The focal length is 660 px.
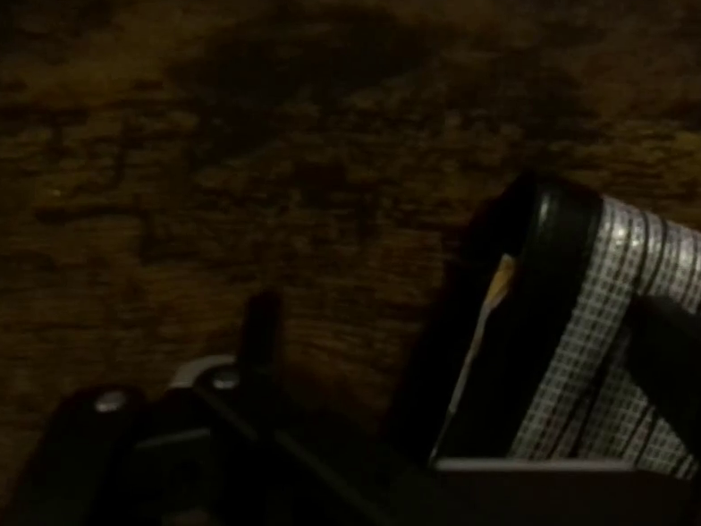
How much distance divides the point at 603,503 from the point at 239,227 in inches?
4.26

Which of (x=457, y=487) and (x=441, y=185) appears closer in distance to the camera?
(x=457, y=487)

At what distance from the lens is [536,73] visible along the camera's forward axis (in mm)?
166

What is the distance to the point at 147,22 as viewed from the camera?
0.499ft

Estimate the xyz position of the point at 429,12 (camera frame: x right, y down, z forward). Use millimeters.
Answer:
(19, -61, 159)

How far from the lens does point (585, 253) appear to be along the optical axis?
0.514 ft

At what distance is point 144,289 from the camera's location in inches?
6.65

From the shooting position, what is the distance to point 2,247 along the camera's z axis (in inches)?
6.37

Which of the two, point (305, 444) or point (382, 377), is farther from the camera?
point (382, 377)

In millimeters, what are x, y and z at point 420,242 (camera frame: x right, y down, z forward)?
(18, -5, 174)

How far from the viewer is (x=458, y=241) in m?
0.175

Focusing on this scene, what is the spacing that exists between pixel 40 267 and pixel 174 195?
0.127 ft

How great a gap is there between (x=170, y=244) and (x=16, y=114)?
0.047 m

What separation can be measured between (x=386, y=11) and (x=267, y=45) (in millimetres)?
30

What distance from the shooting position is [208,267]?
6.67 inches

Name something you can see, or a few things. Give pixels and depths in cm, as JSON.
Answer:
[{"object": "wallet", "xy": [600, 318], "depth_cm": 16.1}]

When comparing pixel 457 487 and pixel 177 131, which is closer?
pixel 457 487

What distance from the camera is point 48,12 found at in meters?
0.149
